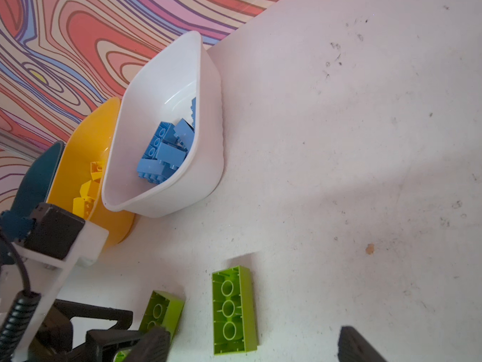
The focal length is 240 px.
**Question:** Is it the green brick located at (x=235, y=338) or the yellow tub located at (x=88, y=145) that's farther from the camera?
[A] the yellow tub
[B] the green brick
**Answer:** [A] the yellow tub

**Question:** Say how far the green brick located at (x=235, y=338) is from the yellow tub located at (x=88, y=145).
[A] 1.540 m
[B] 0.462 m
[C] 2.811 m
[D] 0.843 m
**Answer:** [B] 0.462 m

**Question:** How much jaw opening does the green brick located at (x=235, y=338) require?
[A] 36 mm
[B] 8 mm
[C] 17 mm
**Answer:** [A] 36 mm

